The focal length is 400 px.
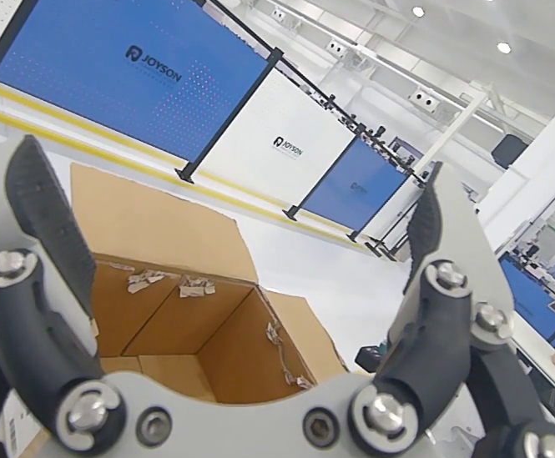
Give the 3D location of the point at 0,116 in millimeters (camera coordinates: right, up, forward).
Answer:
(-1405, 549, 1811)

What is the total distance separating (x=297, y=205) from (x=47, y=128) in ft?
8.272

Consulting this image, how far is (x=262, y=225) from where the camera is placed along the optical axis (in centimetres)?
347.0

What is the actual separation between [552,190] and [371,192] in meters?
3.311

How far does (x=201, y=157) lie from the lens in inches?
115.52

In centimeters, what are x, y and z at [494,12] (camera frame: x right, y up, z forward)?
(462.2, 452.8, 800.3)

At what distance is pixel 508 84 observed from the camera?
8329 millimetres

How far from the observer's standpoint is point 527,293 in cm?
639.3

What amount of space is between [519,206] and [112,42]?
21.101 ft

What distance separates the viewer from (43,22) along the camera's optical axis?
1726mm

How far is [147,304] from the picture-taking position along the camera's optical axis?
520 mm

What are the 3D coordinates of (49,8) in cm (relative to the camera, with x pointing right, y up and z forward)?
(-112.8, 107.4, 169.5)

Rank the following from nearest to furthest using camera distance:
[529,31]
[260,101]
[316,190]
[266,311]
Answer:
[266,311]
[260,101]
[316,190]
[529,31]

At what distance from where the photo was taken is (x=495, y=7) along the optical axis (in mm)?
7905

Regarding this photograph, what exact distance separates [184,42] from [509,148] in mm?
6606

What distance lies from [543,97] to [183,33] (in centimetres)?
840.0

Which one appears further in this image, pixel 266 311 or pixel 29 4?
pixel 29 4

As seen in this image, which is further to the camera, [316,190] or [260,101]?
[316,190]

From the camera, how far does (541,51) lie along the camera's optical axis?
8076 millimetres

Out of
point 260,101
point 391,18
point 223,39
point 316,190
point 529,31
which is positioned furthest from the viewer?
point 391,18

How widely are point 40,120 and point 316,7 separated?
32.102 ft

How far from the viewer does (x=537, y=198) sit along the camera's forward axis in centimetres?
629.0
